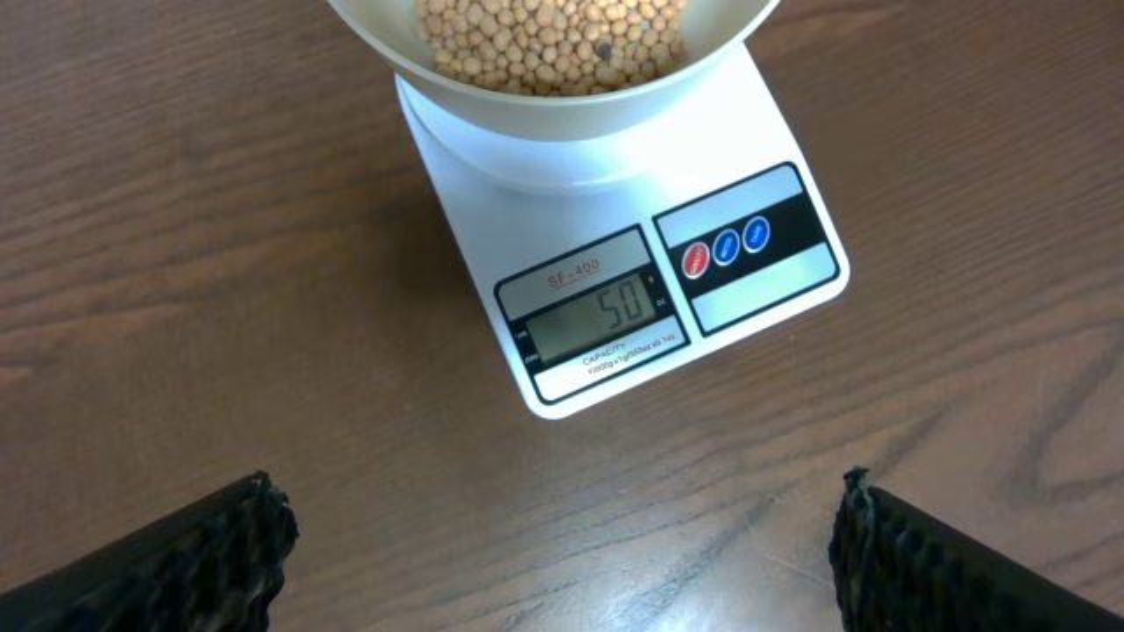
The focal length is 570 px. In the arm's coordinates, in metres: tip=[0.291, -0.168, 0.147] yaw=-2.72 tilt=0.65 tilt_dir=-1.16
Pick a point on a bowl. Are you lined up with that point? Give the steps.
Bowl: pixel (571, 113)
Where the gripper would land if lowered straight down: (558, 461)
Gap right in the image ≈ 0.002 m
Gap up in the image ≈ 0.107 m
Image right, in the arm's axes = (cos(yaw), sin(yaw)) = (cos(-2.72), sin(-2.72)) = (-0.912, -0.409)
Image up, in the arm's axes = (-sin(yaw), cos(yaw)) = (0.409, -0.912)
Move = gap right × image right + gap up × image up = 0.002 × (-0.912, -0.409) + 0.107 × (0.409, -0.912) = (0.042, -0.098) m
Target = tip + move = (0.291, -0.168) + (0.042, -0.098) = (0.333, -0.266) m
Distance to move = √(0.042² + (-0.098)²) = 0.107 m
Lined up (within 0.02 m)? 0.107 ≥ 0.02, so no
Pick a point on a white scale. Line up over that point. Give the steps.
White scale: pixel (650, 244)
Where the gripper would land if lowered straight down: (558, 461)
Gap right in the image ≈ 0.038 m
Gap up in the image ≈ 0.092 m
Image right, in the arm's axes = (cos(yaw), sin(yaw)) = (cos(-2.72), sin(-2.72)) = (-0.912, -0.409)
Image up, in the arm's axes = (-sin(yaw), cos(yaw)) = (0.409, -0.912)
Move = gap right × image right + gap up × image up = 0.038 × (-0.912, -0.409) + 0.092 × (0.409, -0.912) = (0.003, -0.099) m
Target = tip + move = (0.291, -0.168) + (0.003, -0.099) = (0.294, -0.267) m
Distance to move = √(0.003² + (-0.099)²) = 0.099 m
Lined up already (within 0.02 m)? 0.099 ≥ 0.02, so no
